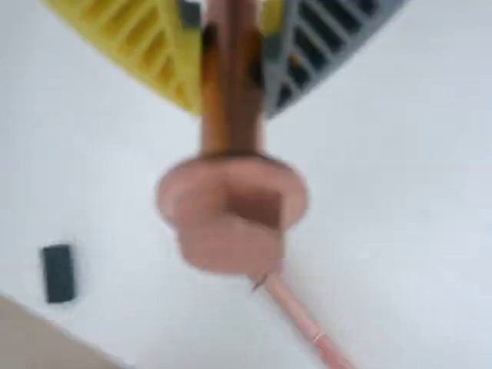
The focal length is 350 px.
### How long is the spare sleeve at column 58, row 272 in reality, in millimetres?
about 48mm

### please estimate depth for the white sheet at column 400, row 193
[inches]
about 15.9in

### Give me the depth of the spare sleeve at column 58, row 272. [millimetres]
about 300mm

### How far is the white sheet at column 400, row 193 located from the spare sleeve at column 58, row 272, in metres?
about 0.362m

